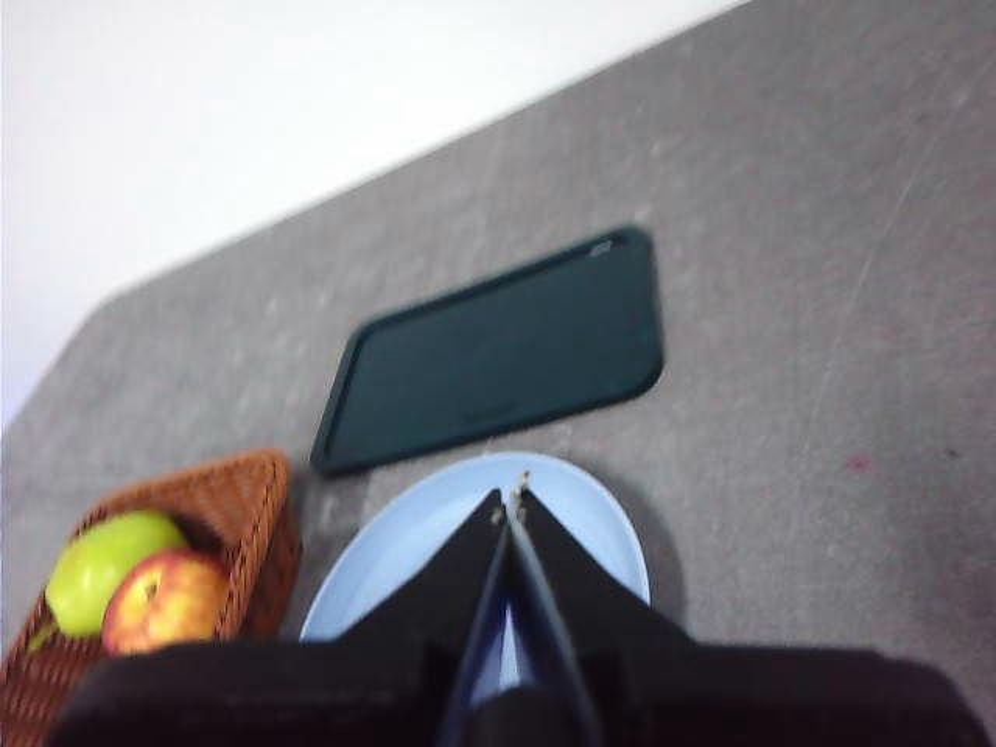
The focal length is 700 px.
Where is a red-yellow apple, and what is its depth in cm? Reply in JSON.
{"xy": [171, 598], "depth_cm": 38.5}
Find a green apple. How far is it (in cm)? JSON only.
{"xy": [98, 559], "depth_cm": 43.1}
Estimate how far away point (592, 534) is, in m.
0.348
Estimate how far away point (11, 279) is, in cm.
99.7
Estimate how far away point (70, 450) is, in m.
0.742
